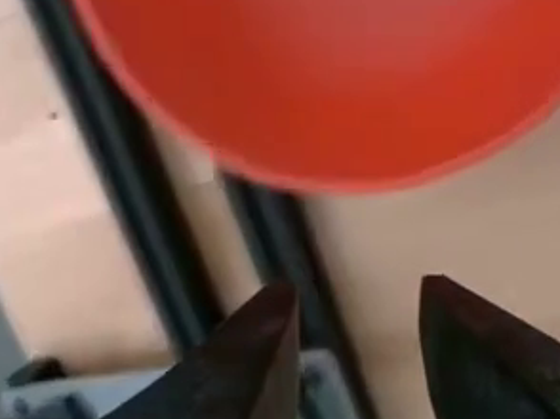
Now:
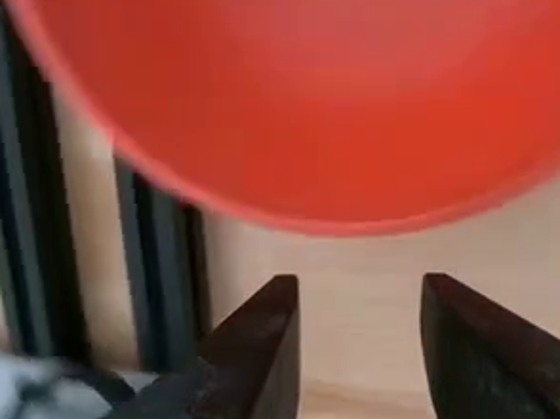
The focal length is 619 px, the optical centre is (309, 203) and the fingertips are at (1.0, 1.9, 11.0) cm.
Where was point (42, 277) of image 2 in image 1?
[186, 292]
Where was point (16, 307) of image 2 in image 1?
[173, 324]
